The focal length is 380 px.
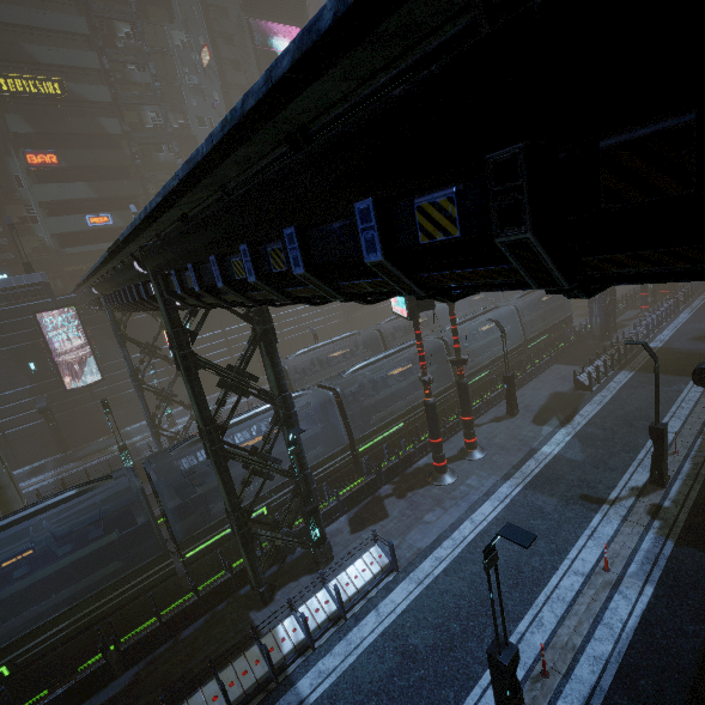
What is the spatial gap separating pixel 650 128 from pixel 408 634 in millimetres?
13058

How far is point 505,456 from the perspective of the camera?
1827cm

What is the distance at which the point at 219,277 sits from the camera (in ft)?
21.2

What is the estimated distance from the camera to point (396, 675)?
1012cm

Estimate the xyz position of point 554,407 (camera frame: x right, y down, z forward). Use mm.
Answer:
(11607, 3149, 21751)

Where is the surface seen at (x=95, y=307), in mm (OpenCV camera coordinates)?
(-16430, -2919, 24803)

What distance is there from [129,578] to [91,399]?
24218 millimetres

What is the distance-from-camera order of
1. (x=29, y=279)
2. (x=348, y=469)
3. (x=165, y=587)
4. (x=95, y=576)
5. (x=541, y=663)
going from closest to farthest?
(x=541, y=663) → (x=95, y=576) → (x=165, y=587) → (x=348, y=469) → (x=29, y=279)

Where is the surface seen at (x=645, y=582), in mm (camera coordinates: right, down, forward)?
(8512, 6662, 11009)

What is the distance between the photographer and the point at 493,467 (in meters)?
17.7

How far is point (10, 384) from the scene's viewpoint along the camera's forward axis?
29372 millimetres

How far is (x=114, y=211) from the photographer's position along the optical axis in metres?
40.6

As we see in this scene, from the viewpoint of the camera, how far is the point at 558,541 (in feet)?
42.6

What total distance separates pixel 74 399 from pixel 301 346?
2143cm

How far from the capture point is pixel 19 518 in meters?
12.1

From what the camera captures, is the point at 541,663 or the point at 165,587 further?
the point at 165,587

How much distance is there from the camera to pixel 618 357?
25232 mm

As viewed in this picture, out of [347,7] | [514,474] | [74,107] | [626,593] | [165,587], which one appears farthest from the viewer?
[74,107]

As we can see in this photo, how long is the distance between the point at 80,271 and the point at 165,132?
19.0 meters

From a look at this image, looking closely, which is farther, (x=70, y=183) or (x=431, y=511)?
(x=70, y=183)

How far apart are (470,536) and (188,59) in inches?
2288

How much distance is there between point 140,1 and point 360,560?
61.6m

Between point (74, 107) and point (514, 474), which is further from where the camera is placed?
point (74, 107)
